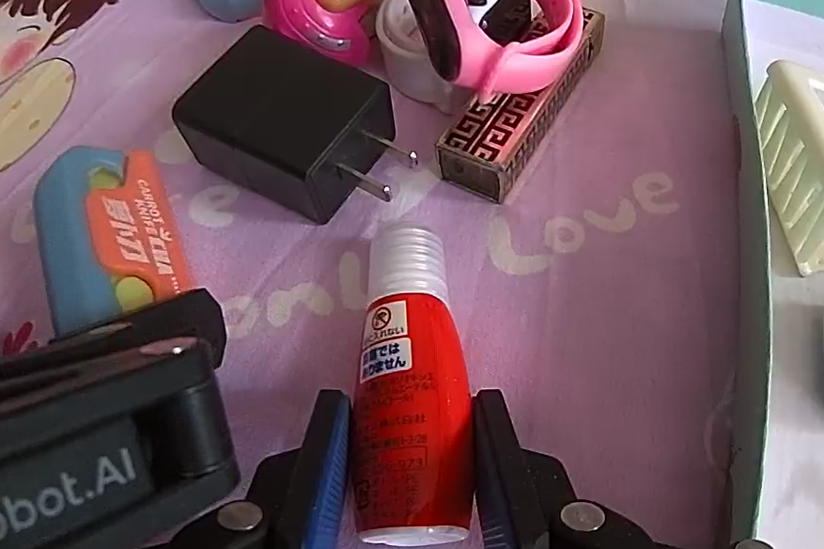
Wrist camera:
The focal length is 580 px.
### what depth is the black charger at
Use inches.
5.8 inches.

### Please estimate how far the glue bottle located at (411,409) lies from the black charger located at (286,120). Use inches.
3.2 inches.

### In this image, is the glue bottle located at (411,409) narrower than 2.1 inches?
Yep.

